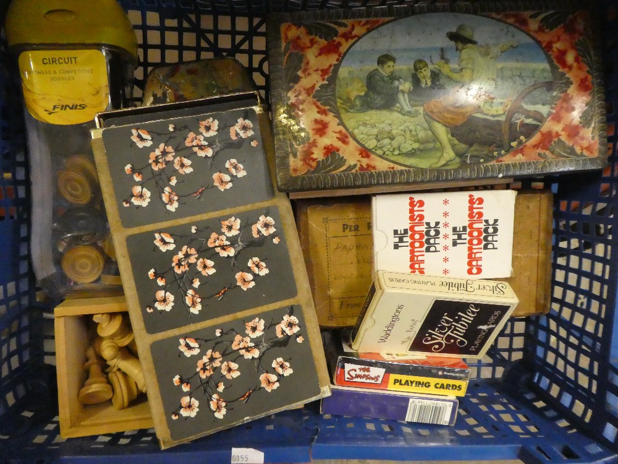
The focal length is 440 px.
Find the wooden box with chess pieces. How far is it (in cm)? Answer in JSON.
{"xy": [98, 369], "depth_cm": 31.0}
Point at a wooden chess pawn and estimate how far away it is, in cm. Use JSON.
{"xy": [94, 382], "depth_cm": 30.1}
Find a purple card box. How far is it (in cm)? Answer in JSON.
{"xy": [390, 406], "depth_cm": 29.7}
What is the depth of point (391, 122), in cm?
28.1
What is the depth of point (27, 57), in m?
0.277
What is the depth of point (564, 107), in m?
0.282
